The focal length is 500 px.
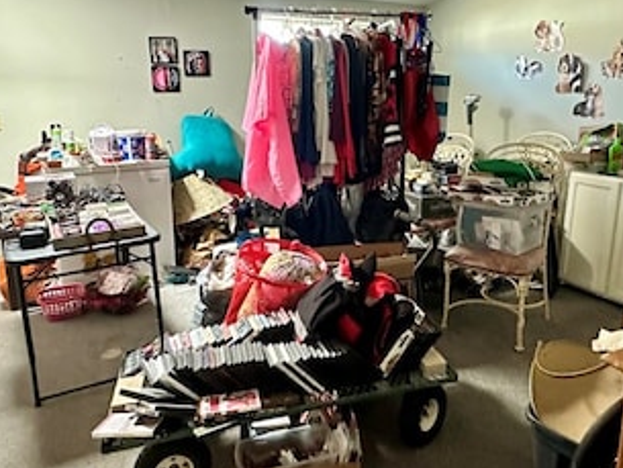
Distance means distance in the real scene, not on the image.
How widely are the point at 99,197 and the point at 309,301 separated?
5.19ft

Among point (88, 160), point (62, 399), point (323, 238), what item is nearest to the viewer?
point (62, 399)

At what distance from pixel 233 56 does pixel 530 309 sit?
3.15 meters

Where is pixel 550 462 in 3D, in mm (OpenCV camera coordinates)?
(729, 684, 1503)

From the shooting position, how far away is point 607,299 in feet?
10.2

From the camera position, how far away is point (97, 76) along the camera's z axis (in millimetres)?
3984

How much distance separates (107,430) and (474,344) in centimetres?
181

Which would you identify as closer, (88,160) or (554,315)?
(554,315)

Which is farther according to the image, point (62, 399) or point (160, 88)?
point (160, 88)

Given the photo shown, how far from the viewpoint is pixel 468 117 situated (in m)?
4.38

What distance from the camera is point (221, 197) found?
400 cm

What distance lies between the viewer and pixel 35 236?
2.31m

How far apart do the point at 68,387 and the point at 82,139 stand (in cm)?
216

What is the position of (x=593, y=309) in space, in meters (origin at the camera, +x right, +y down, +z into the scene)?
(1.80, 0.47, 3.05)

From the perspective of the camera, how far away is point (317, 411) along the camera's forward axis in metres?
2.04

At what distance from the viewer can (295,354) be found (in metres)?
1.87

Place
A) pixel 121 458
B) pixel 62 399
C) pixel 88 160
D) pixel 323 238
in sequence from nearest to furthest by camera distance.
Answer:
1. pixel 121 458
2. pixel 62 399
3. pixel 323 238
4. pixel 88 160

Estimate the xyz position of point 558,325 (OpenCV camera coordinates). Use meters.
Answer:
(1.47, 0.54, 2.87)

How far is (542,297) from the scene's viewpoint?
3.17 meters

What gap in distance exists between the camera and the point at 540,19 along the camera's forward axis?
3554mm

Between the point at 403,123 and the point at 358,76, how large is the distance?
40 cm

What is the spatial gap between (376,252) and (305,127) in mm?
811

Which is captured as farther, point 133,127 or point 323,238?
point 133,127
